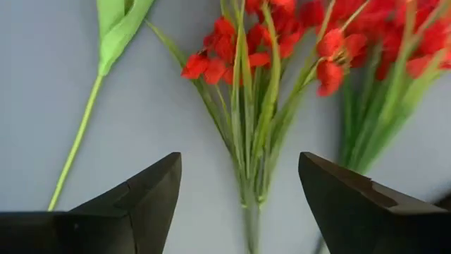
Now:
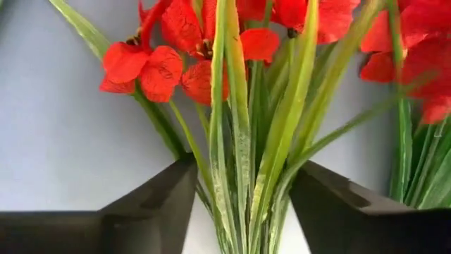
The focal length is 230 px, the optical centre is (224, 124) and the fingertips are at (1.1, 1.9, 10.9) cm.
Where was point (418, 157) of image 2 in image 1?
[355, 126]
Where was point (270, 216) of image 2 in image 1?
[265, 153]
